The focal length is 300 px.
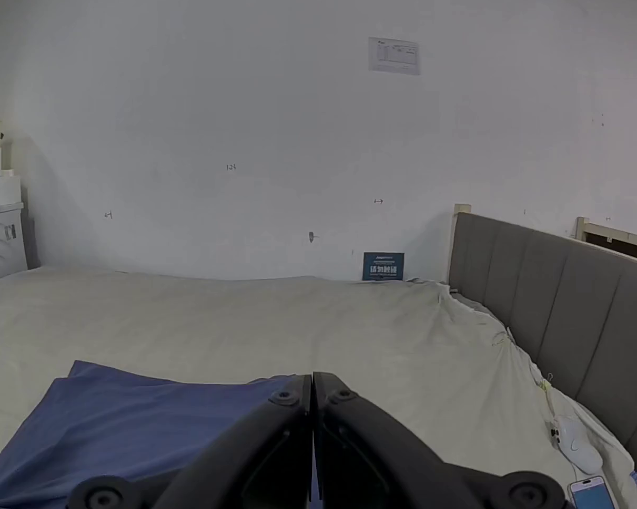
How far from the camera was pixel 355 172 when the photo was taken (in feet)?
3.87

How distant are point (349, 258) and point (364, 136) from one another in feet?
1.68

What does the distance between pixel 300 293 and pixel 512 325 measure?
0.69m

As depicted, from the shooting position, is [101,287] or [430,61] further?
[430,61]

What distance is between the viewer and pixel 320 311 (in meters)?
0.91

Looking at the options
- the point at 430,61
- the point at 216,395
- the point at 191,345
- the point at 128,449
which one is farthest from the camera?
the point at 430,61

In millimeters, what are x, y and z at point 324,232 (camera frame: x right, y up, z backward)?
(26, 91, -1235)

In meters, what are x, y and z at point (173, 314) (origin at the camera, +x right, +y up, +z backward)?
(-0.435, -0.184, -0.823)

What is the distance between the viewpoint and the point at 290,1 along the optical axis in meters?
0.99

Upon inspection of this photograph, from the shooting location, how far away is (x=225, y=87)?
1087 mm

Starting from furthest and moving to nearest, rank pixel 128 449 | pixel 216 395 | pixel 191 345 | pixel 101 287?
pixel 101 287 → pixel 191 345 → pixel 216 395 → pixel 128 449

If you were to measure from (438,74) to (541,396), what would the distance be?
4.067 ft

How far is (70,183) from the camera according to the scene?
1162 millimetres

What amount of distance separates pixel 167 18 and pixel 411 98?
1.19 metres

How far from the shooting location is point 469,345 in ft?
2.18

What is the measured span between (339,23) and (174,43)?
741 millimetres

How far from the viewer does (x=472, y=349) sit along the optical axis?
64.8cm

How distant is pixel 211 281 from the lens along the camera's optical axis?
3.761 feet

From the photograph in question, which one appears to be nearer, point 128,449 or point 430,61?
point 128,449

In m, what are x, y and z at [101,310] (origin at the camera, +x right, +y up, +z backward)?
(-0.694, -0.183, -0.786)

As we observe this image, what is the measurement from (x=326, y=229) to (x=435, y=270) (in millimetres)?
524

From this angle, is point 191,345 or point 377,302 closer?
point 191,345

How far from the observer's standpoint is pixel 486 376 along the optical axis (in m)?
0.54
